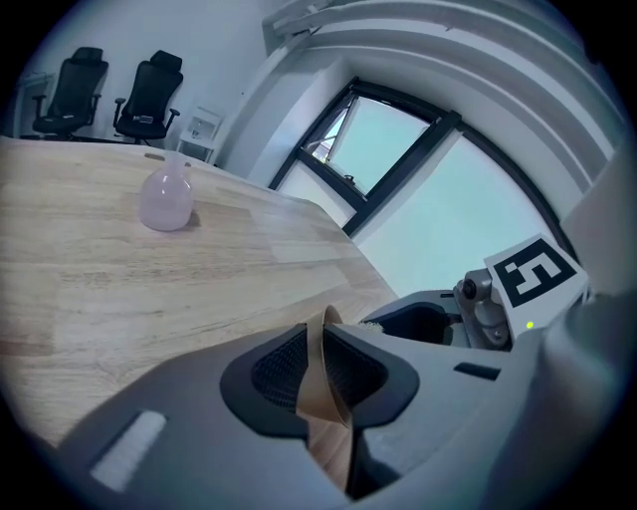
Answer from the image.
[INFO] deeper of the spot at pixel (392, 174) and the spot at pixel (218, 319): The spot at pixel (392, 174).
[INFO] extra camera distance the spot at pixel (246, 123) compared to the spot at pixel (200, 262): 118.8 centimeters.
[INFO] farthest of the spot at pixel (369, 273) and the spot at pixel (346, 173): The spot at pixel (346, 173).
